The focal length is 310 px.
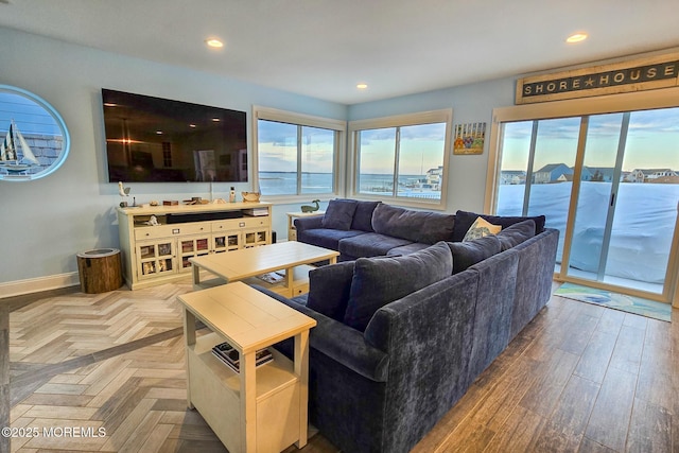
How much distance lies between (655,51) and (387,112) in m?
3.18

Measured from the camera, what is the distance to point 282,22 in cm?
259

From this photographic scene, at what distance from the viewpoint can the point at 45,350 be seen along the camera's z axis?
2.18m

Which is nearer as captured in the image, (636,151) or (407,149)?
(636,151)

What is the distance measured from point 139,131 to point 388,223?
3132mm

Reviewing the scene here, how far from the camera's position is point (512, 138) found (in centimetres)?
412

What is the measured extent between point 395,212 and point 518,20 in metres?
2.31

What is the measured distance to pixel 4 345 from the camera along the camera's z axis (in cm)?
223

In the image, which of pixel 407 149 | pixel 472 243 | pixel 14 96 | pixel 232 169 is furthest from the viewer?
pixel 407 149

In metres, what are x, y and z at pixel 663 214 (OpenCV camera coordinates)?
(3.35, -0.12, 3.25)

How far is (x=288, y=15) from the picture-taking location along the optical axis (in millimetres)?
2455

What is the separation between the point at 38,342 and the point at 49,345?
0.38 feet

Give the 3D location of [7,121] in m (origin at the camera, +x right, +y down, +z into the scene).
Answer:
(-3.10, -0.98, 2.94)

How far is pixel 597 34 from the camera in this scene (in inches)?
106

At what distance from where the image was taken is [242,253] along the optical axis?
2941 mm

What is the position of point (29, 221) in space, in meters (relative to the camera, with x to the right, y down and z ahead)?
(-3.05, -0.05, 3.09)

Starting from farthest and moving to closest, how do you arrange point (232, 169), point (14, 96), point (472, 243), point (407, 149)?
point (407, 149), point (232, 169), point (14, 96), point (472, 243)

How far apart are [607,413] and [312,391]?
1633 mm

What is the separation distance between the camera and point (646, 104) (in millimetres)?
3088

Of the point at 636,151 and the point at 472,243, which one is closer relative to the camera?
the point at 472,243

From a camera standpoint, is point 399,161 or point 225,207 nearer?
point 225,207

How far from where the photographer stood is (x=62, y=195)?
128 inches

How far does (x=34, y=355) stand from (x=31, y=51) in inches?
110
